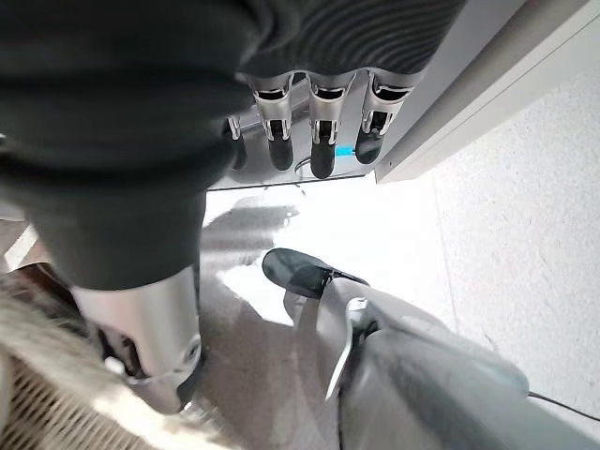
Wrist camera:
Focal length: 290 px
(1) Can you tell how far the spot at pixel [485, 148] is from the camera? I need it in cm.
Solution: Close to 56.5 cm.
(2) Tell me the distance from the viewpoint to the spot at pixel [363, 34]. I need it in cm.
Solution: The camera is 6.6 cm from the spot at pixel [363, 34].
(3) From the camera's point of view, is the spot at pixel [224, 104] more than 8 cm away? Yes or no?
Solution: no
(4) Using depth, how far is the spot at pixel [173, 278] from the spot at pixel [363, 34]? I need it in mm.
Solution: They're about 72 mm apart.
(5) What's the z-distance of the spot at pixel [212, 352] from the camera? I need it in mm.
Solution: I'd say 538 mm.
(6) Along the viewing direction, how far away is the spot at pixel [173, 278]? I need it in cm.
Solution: About 7.3 cm from the camera.
